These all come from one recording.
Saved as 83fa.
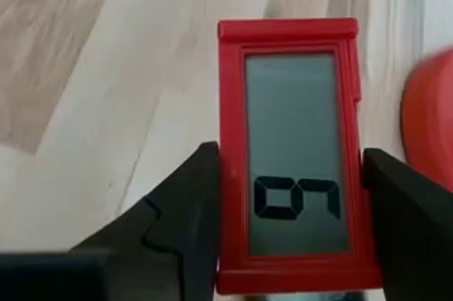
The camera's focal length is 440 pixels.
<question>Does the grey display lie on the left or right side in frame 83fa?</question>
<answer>right</answer>
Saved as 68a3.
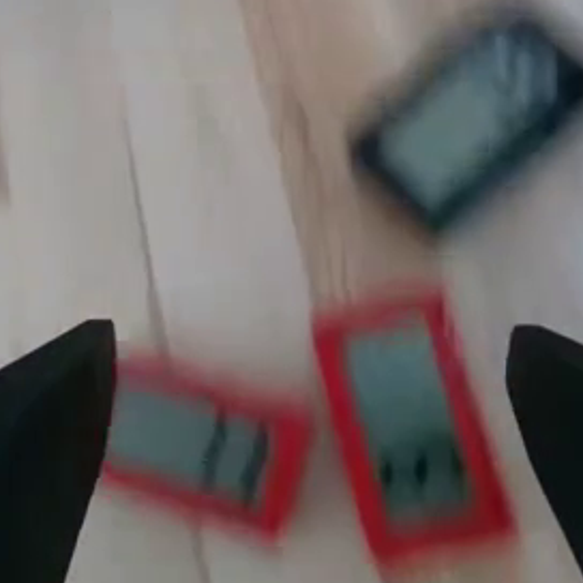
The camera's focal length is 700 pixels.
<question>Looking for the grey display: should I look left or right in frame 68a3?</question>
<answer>right</answer>
